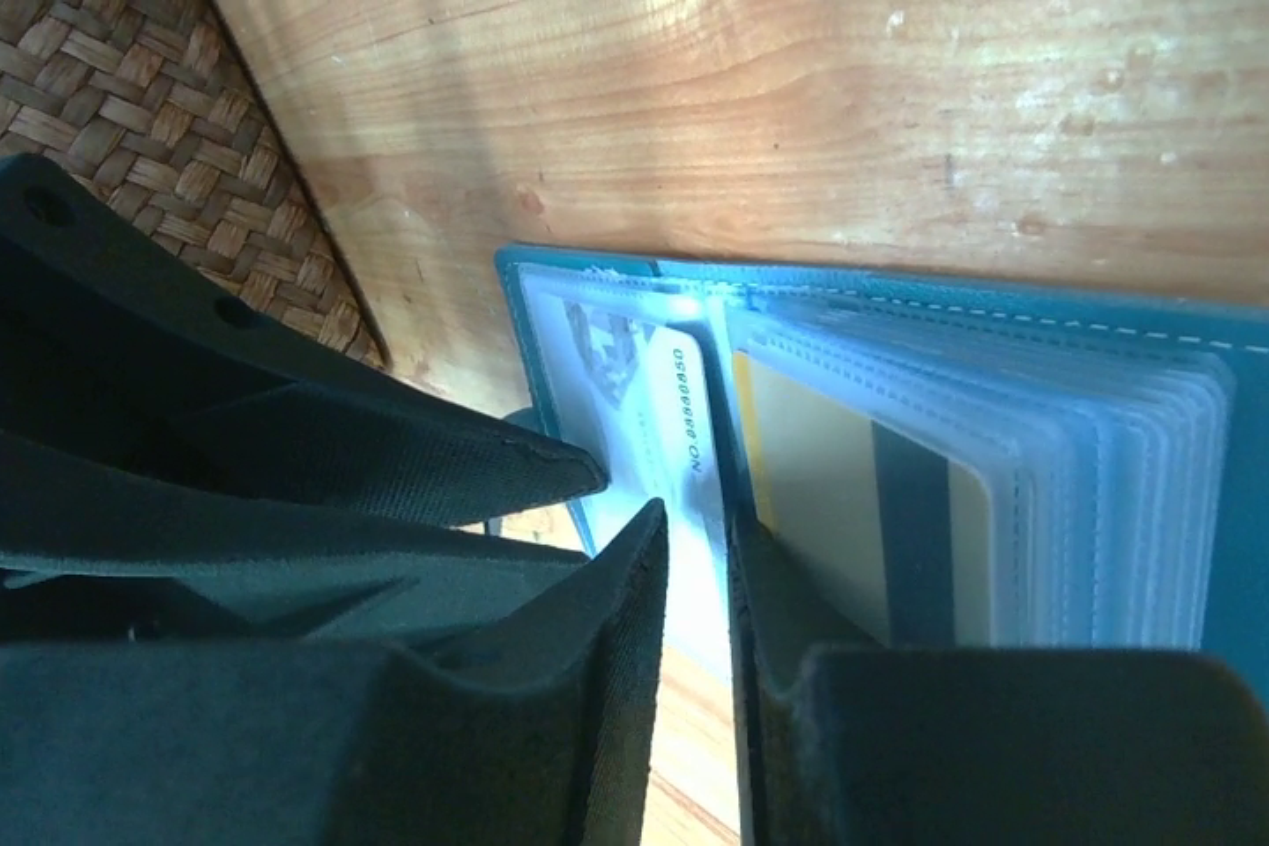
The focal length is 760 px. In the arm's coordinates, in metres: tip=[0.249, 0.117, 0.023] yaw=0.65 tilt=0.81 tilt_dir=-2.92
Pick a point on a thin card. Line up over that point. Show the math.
Thin card: pixel (871, 503)
Going straight down, the gripper lands at: (706, 512)
Offset right in the picture ≈ 0.045 m
Offset up in the picture ≈ 0.035 m
Picture right, in the arm's axes = (cos(yaw), sin(yaw)) = (cos(0.65), sin(0.65)) = (0.796, 0.605)
Picture up, in the arm's axes = (-sin(yaw), cos(yaw)) = (-0.605, 0.796)
Move = offset right × picture right + offset up × picture up = 0.045 × (0.796, 0.605) + 0.035 × (-0.605, 0.796) = (0.015, 0.055) m
Target = tip + move = (0.249, 0.117) + (0.015, 0.055) = (0.264, 0.172) m
Length of the move = √(0.015² + 0.055²) = 0.057 m
Lined up already (within 0.02 m)? 0.057 ≥ 0.02, so no
